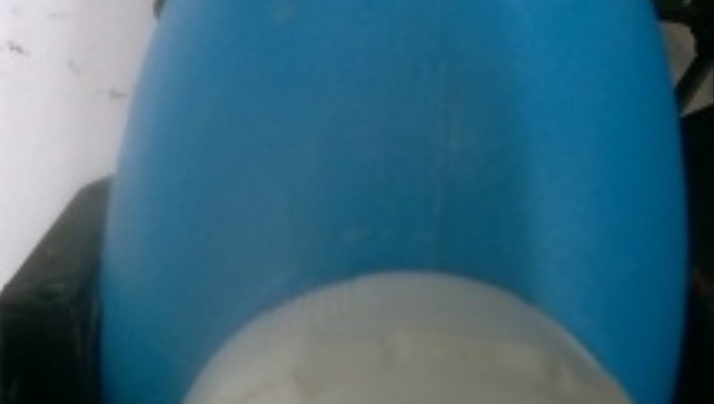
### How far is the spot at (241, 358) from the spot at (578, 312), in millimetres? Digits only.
33

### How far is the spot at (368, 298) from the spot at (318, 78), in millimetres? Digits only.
23

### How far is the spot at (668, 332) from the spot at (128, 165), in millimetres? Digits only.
60

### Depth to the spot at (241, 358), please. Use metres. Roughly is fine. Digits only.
0.06

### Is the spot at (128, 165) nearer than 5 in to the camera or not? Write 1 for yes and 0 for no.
1

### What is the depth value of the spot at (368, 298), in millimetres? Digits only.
64

